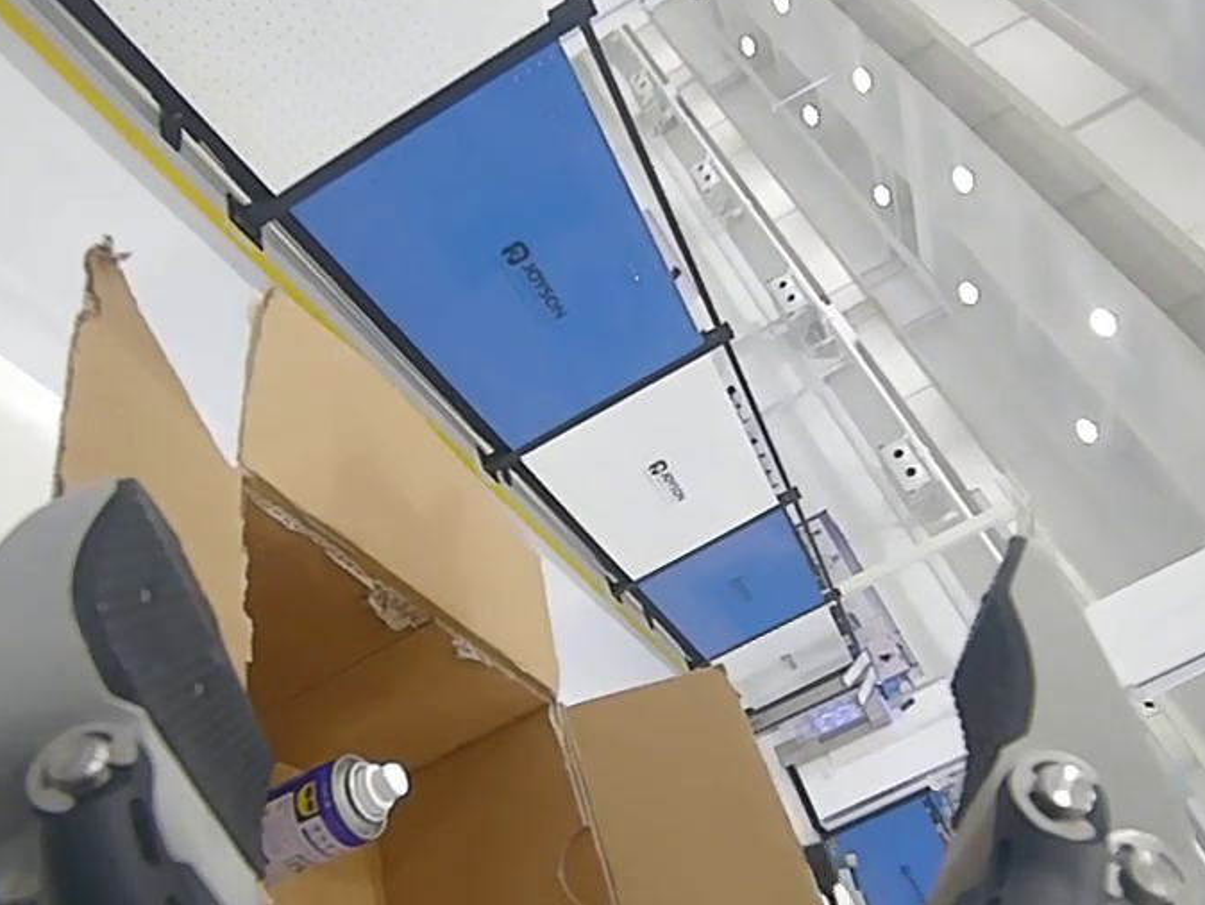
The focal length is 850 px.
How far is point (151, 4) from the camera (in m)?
2.009
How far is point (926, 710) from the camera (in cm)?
622.6
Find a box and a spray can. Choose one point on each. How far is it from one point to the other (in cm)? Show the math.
Box: pixel (578, 880), depth ≈ 50.9 cm
Spray can: pixel (331, 809), depth ≈ 40.8 cm
Gap in the image plane ≈ 14.2 cm
Depth gap = 50.9 - 40.8 = 10.1 cm
Distance = sqrt(gap in the image plane^2 + depth gap^2) = sqrt(14.2^2 + 10.1^2) = 17.4 cm
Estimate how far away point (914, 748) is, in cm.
617.7
